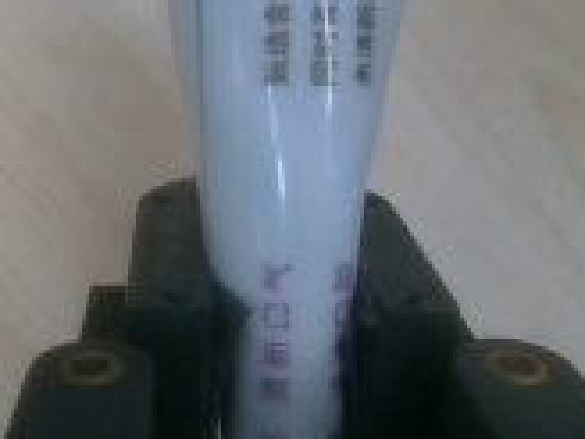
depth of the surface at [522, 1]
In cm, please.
17.4 centimetres
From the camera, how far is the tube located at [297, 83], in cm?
7.4 centimetres
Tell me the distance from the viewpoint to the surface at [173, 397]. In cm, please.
7.6 centimetres
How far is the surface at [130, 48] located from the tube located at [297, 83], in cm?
9.4 centimetres
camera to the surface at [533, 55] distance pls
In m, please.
0.174 metres
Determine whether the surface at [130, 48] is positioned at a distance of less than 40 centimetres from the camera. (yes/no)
yes
